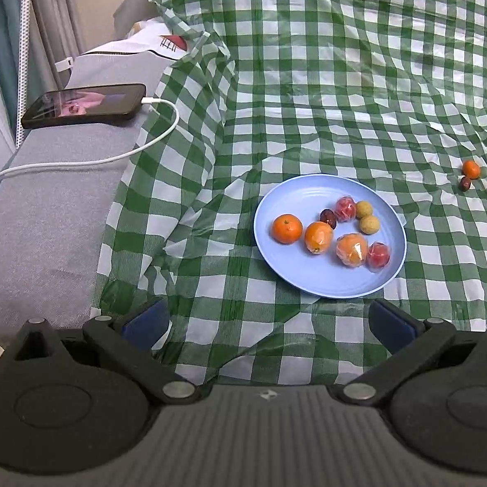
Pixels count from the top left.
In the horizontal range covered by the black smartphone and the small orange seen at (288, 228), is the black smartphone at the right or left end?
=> left
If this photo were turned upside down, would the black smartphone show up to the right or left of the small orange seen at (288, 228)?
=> right
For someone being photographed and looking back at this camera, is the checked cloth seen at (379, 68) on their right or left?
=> left
